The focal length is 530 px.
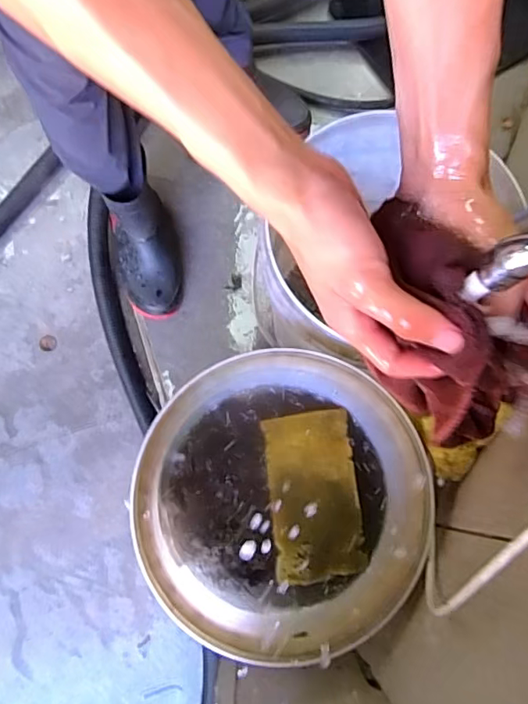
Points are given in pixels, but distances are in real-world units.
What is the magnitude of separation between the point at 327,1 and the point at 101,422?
1.00 m

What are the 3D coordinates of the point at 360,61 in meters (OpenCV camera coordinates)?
(0.202, -0.608, 1.118)

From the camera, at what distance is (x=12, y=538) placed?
0.95m

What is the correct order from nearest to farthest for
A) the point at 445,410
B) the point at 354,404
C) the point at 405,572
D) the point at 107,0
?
the point at 107,0 → the point at 445,410 → the point at 405,572 → the point at 354,404

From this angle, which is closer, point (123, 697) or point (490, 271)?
point (490, 271)

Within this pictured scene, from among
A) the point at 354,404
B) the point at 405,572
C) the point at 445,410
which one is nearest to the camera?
the point at 445,410

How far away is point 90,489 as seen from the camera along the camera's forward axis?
969 millimetres

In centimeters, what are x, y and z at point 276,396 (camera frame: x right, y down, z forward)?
(1.7, 5.7, 69.6)

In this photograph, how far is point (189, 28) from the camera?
251mm

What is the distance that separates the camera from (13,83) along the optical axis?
1.09m

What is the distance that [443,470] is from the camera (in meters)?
0.53

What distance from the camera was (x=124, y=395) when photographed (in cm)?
97.0

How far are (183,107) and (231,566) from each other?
1.782 feet

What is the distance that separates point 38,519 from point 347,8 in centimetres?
120.8

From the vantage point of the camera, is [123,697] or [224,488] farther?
[123,697]

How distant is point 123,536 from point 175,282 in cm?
46.4

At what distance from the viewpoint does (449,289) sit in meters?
0.28

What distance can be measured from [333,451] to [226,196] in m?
0.56

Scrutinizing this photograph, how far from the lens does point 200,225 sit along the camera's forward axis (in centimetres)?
100.9

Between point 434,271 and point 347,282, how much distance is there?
4.7 cm

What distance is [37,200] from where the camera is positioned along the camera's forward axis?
3.349ft

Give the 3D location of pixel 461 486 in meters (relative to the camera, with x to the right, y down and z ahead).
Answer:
(0.200, 0.137, 0.543)

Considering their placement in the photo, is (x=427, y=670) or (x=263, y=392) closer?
(x=427, y=670)
